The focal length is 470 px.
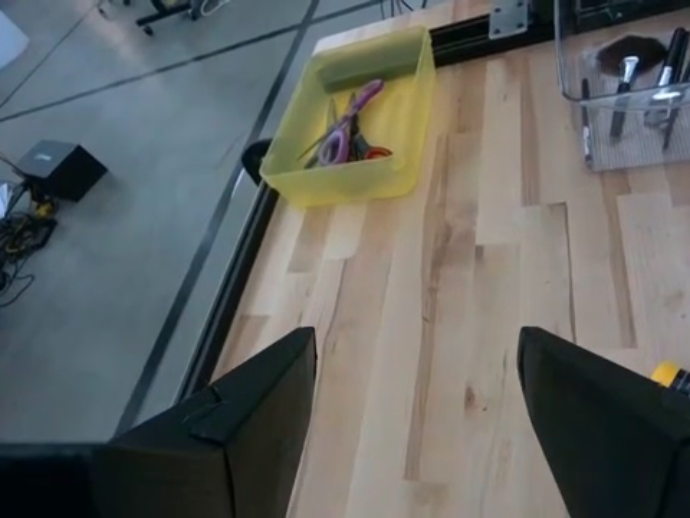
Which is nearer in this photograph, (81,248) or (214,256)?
(214,256)

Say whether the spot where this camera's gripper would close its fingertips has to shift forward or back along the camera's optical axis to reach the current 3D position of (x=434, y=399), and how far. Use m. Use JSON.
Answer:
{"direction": "forward", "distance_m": 0.277}

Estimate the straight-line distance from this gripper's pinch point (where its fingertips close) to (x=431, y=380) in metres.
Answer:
0.30

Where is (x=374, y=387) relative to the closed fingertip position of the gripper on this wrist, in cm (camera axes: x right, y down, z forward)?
(0.9, 9.6, 30.8)

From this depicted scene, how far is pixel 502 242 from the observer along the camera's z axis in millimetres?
447

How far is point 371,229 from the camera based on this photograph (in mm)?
533

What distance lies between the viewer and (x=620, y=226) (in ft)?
1.32

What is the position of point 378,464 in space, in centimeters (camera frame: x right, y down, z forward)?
(2.8, 16.7, 37.5)

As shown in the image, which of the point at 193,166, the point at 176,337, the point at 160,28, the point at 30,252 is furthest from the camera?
the point at 160,28

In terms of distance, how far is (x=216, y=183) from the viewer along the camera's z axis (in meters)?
2.48

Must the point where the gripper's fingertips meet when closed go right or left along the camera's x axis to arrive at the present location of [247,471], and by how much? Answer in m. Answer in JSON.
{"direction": "left", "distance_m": 0.031}

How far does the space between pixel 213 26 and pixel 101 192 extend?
69.36 inches

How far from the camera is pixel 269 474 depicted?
7.6cm

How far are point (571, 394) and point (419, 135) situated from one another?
51.3 cm

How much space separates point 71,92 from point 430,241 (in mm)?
4766

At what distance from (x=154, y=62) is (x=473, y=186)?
408.6 centimetres

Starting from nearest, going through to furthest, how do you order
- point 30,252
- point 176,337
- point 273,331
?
point 273,331 → point 176,337 → point 30,252

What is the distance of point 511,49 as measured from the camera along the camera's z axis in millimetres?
615

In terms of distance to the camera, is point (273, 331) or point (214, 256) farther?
point (214, 256)

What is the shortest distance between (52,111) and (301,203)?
4.51m

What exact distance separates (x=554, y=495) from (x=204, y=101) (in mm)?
3224

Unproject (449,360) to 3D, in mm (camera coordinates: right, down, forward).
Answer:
(91, 88, 400)

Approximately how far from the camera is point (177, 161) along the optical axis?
9.150ft

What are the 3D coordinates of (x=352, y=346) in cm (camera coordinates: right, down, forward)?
(0.8, 8.4, 45.2)

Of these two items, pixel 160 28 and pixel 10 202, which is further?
pixel 160 28

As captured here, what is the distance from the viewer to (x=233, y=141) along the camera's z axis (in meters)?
2.65

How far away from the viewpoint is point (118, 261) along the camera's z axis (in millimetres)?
2457
